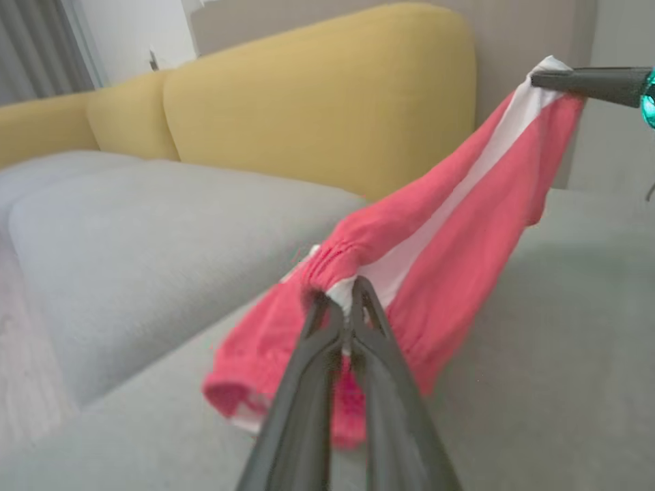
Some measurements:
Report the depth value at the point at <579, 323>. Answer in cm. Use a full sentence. The estimated depth of the point at <579, 323> from the camera is 23.0 centimeters.
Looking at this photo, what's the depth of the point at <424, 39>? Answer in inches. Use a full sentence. From the lens, the point at <424, 39> is about 24.0 inches away.
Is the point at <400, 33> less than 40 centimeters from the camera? No
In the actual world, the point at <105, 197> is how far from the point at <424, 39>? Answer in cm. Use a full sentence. Going straight from the point at <105, 197> to the point at <424, 39> covers 78.2 centimeters.
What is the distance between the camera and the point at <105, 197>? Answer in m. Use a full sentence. The z-distance from the camera to the point at <105, 197> is 0.813 meters.
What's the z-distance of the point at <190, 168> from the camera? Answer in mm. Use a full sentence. From the lens, the point at <190, 168> is about 1038 millimeters away.
